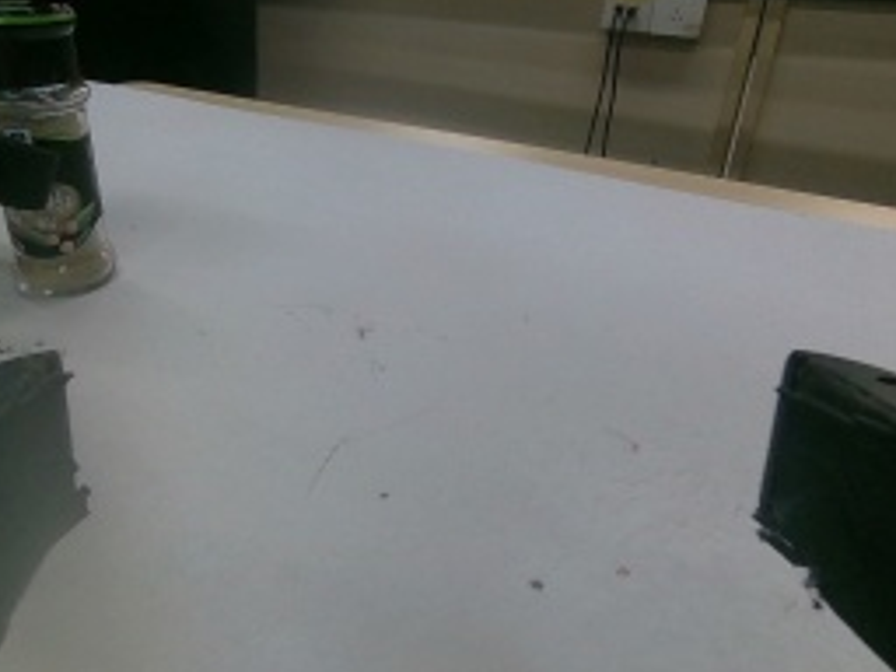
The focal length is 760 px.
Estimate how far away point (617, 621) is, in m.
0.17
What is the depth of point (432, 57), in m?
1.59
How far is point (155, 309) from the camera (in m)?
0.30
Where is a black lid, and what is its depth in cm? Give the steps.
Position in the image: (19, 29)
Edge pixels: (12, 0), (18, 84)
Apparent span = sqrt((18 - 12)**2 + (84 - 0)**2) = 84 px
Actual span ~ 3.1 cm
Depth = focal length * actual span / apparent span = 760 * 3.1 / 84 = 28.0 cm
